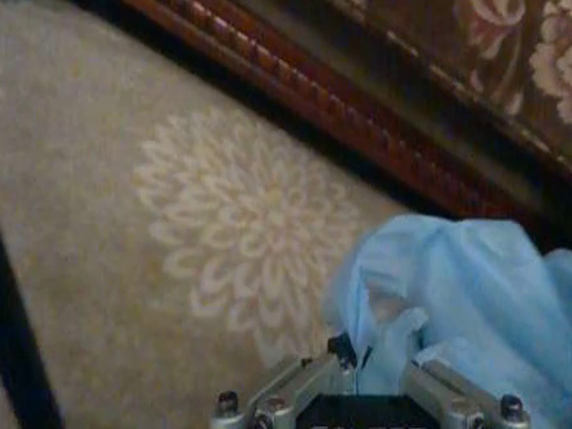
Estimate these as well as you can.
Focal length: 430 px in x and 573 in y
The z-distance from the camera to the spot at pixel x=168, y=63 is 32.8in.
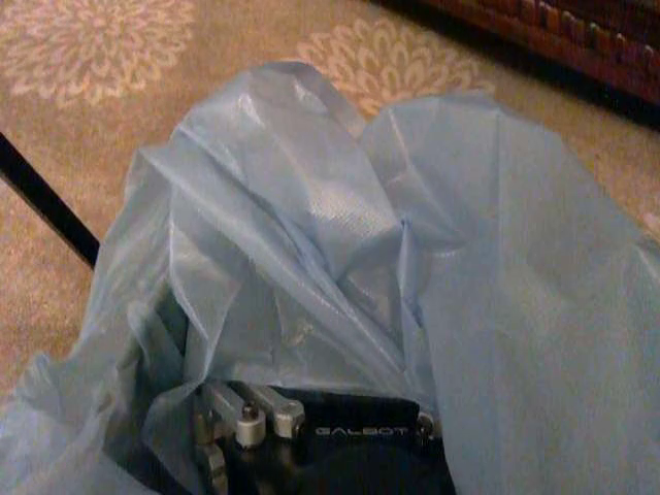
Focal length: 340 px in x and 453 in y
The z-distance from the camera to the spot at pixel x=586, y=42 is 21.2in.
